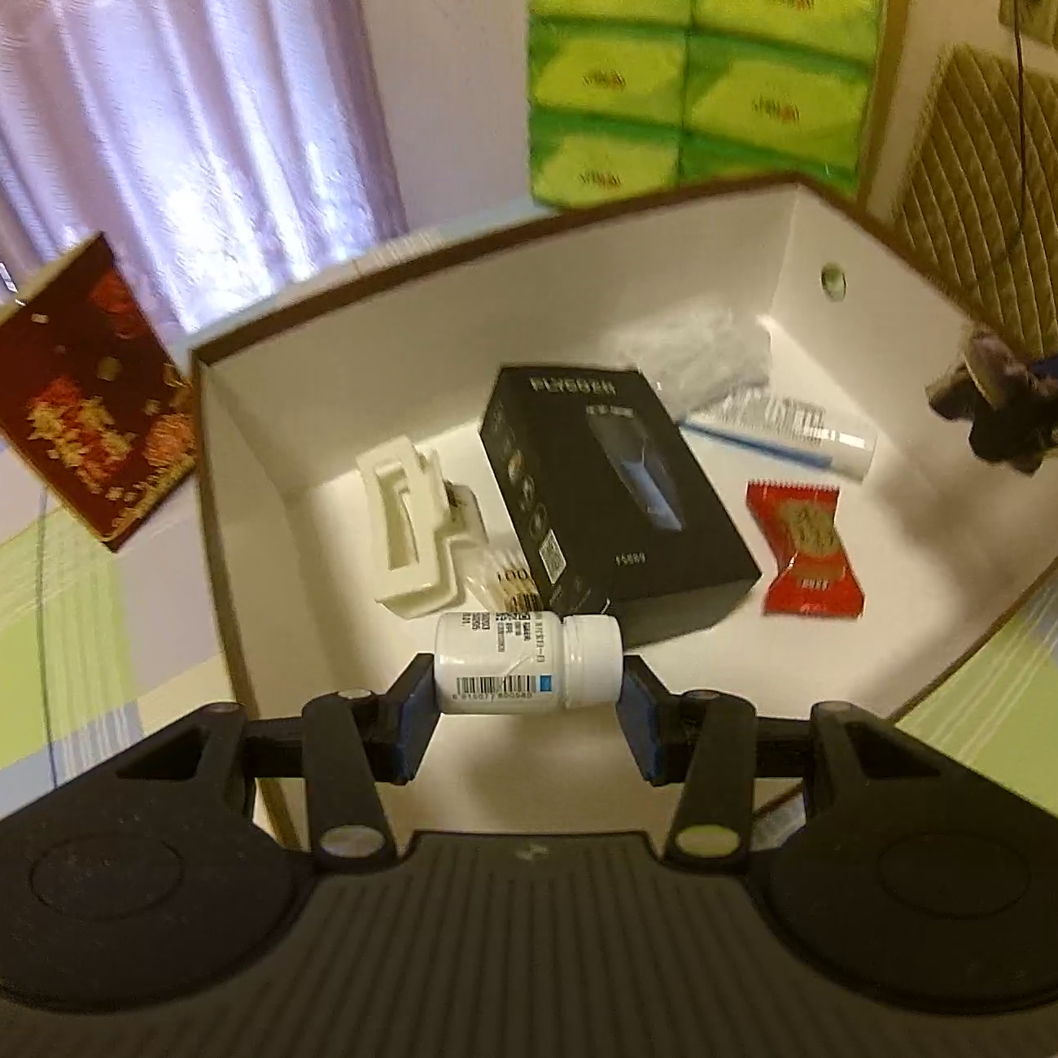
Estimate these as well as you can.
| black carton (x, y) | (609, 497) |
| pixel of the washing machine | Not in frame. |
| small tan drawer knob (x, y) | No small tan drawer knob visible. |
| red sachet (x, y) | (809, 546) |
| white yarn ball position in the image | White yarn ball not visible. |
